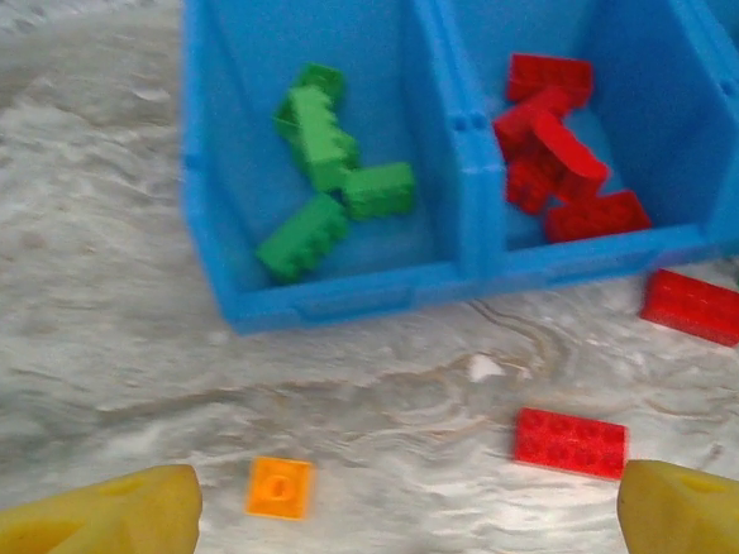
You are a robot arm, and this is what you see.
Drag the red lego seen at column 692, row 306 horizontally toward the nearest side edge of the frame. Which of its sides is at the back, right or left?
left
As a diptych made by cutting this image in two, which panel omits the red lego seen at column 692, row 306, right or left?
left
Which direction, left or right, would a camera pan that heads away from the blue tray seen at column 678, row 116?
left
